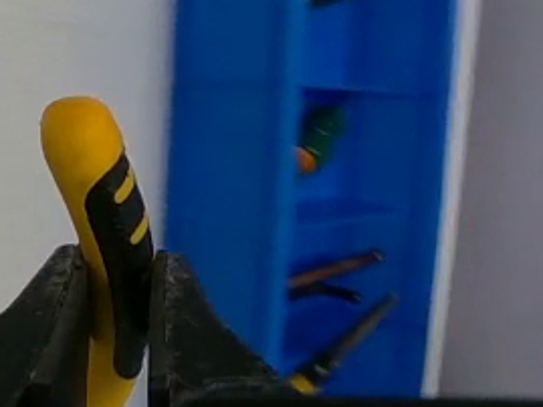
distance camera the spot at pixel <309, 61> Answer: 557 millimetres from the camera.
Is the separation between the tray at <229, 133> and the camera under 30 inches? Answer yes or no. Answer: Yes
